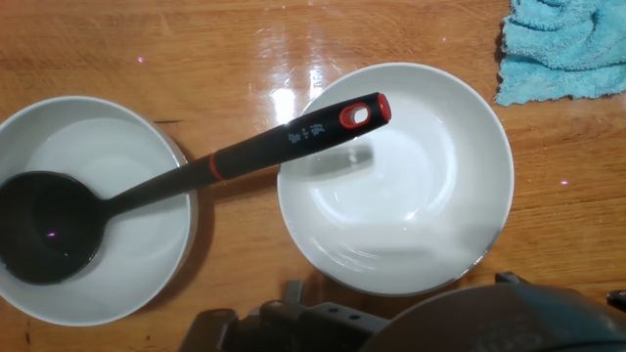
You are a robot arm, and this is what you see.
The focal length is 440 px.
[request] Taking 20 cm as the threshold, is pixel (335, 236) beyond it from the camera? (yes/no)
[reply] yes
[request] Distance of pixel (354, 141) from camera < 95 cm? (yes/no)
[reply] yes
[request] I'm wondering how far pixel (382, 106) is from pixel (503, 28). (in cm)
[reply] 23.0
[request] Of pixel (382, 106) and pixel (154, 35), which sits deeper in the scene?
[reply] pixel (154, 35)
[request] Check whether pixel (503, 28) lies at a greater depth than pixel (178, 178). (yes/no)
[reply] yes
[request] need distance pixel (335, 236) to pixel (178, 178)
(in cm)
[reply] 15.1
